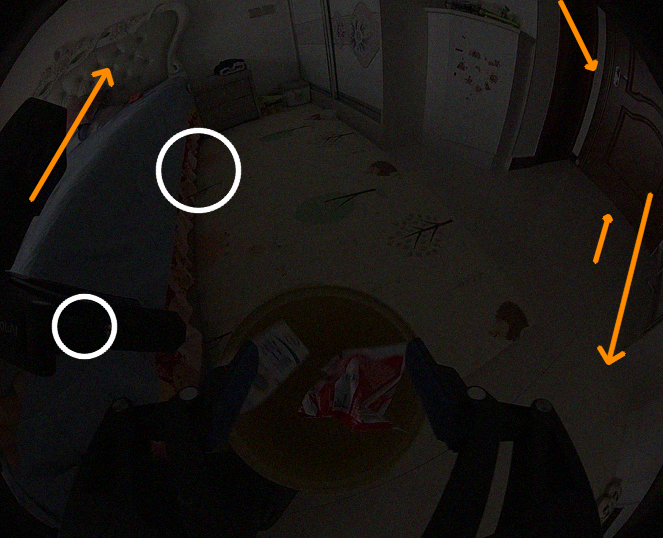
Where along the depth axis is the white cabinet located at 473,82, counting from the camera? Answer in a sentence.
The white cabinet located at 473,82 appears at a camera distance of 67.2 centimeters.
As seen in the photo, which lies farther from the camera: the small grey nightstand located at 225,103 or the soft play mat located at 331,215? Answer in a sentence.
Of the pair the small grey nightstand located at 225,103 and the soft play mat located at 331,215, the one farther out is the small grey nightstand.
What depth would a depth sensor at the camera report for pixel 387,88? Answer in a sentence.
Pixel 387,88 lies at roughly 84.2 centimeters from the camera.
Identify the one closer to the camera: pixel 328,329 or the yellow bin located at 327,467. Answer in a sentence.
Looking at pixel 328,329 and the yellow bin located at 327,467, what sits nearer the lens is the yellow bin located at 327,467.
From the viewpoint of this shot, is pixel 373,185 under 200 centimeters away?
yes
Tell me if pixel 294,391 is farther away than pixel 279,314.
yes
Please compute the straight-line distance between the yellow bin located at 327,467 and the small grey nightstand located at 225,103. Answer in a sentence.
The yellow bin located at 327,467 and the small grey nightstand located at 225,103 are 189.5 centimeters apart.
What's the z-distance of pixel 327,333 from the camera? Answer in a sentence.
The camera is separated from pixel 327,333 by 47.0 centimeters.
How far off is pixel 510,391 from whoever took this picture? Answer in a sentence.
In camera coordinates, pixel 510,391 has a depth of 47.5 centimeters.
